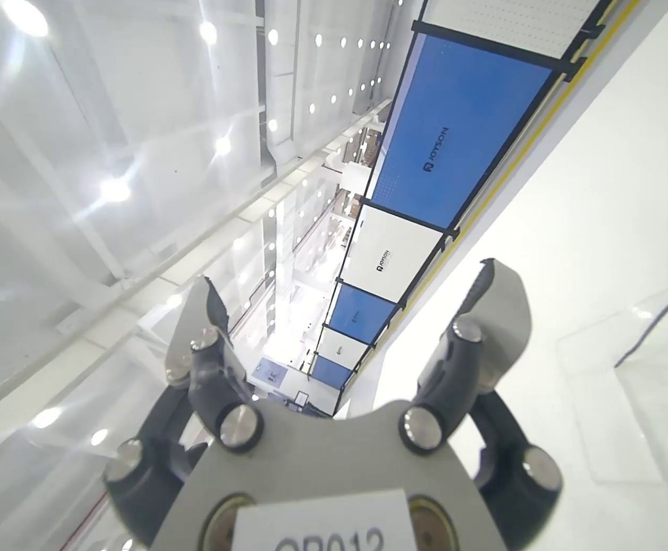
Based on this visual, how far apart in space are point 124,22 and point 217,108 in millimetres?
1574

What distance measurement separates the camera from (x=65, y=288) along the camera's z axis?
150.96 inches

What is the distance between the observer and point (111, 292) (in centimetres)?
448.9

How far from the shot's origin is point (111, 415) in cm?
477.5

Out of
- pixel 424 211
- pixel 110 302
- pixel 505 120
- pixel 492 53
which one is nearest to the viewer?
pixel 492 53

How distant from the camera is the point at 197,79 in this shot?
389.6 centimetres

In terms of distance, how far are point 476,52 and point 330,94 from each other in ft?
20.106

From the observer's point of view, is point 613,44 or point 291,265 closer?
point 613,44

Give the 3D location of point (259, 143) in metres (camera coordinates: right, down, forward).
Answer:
(-1.686, -3.110, 5.450)

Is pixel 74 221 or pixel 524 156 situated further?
pixel 74 221

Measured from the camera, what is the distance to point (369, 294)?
134.97 inches

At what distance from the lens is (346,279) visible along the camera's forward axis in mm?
3449

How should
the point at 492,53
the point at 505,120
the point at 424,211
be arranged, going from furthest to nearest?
the point at 424,211 → the point at 505,120 → the point at 492,53

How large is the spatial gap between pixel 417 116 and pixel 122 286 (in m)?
5.639

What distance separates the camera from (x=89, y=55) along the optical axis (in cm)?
282.7

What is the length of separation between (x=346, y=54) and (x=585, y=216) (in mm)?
8395

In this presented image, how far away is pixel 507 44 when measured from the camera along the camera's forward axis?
1367mm

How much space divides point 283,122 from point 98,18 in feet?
11.593

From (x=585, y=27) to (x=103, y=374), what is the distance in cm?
719.5

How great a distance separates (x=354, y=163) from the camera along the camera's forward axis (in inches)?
282.99

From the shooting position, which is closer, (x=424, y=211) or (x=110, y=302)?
(x=424, y=211)

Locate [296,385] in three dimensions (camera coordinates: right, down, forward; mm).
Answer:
(-704, 2177, 4931)

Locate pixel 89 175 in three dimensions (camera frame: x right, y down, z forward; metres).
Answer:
(-3.503, -1.445, 3.403)
